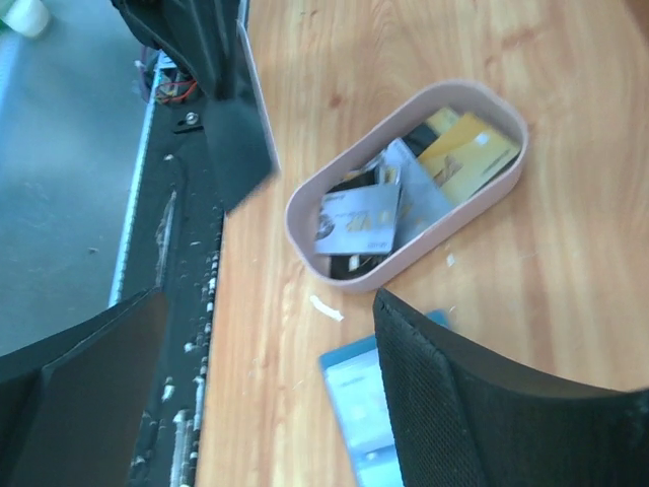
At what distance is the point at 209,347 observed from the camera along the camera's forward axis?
39.7 cm

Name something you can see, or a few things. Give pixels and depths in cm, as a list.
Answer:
- pink dish (307, 198): 38.2 cm

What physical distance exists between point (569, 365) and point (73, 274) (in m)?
0.486

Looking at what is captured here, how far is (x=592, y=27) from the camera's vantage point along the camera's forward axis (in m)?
0.376

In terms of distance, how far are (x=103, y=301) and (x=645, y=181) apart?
490 millimetres

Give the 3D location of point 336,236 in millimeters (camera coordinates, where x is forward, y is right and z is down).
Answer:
(367, 9, -5)

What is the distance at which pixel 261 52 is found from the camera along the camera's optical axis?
499 mm

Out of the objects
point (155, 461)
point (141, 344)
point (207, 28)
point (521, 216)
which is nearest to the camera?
point (141, 344)

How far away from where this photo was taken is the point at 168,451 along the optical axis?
373 millimetres

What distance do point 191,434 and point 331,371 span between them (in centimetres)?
14.5

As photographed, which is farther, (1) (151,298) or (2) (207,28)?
(2) (207,28)

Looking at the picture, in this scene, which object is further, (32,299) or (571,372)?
(32,299)

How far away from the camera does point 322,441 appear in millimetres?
336

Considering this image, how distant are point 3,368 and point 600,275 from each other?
0.344 metres

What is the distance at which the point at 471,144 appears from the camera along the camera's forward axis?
1.144ft

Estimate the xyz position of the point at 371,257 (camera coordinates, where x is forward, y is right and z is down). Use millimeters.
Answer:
(336, 35, 10)

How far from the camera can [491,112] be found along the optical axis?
349mm

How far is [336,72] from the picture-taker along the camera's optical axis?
45.2 cm
